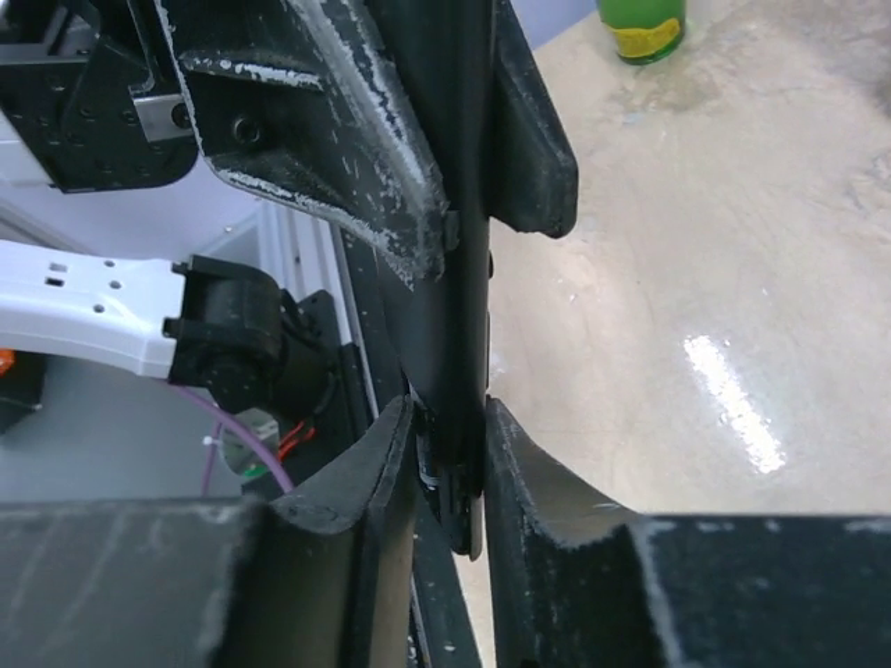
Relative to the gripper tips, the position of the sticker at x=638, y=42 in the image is higher.
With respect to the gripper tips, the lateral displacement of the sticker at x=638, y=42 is 15 cm right.
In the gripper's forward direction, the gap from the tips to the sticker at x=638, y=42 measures 39 cm.
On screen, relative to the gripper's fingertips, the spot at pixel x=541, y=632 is lower.
